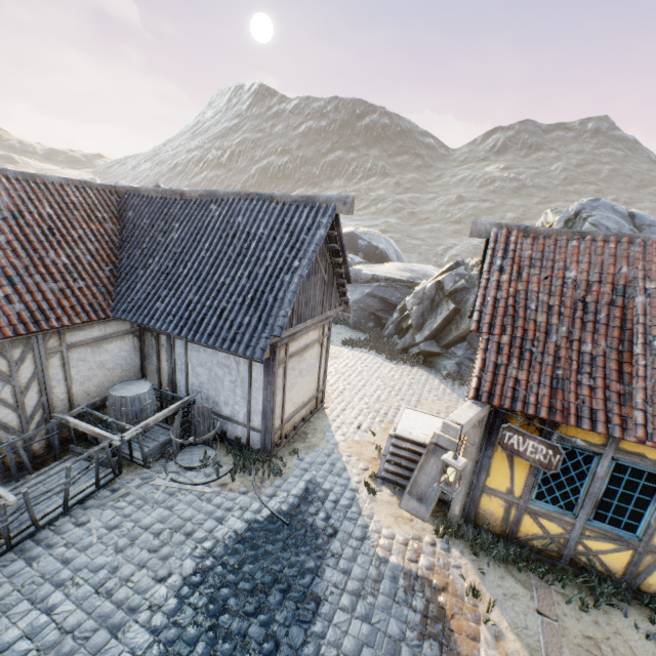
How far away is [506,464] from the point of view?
592cm

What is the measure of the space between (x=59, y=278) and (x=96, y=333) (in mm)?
1418

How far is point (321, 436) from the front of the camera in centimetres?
897

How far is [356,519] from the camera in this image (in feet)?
21.3

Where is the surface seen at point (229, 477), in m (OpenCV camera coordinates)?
(-2.18, 3.29, 7.23)

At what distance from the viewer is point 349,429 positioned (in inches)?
369

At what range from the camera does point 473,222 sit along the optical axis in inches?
277

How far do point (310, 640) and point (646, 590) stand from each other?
560 cm

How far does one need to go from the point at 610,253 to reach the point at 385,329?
39.4 feet

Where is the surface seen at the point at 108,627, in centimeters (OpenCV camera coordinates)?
(-298, 406, 444)

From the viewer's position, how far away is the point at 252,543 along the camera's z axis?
5793 mm

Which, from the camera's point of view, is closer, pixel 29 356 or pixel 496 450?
pixel 496 450

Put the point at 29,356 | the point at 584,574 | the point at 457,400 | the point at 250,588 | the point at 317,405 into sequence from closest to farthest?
the point at 250,588, the point at 584,574, the point at 29,356, the point at 317,405, the point at 457,400

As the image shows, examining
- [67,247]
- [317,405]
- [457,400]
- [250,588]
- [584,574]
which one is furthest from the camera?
[457,400]

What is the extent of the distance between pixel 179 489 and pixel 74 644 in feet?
8.73

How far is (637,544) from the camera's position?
5.32 metres

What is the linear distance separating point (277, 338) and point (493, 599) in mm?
5863

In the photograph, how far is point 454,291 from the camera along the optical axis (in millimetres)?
14773

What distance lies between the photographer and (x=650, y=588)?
541 centimetres

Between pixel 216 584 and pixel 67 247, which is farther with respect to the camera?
pixel 67 247

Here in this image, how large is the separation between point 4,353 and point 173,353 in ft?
10.2

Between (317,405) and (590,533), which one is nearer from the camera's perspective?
(590,533)

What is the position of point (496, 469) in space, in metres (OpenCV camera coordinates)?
(3.09, 2.61, 6.02)
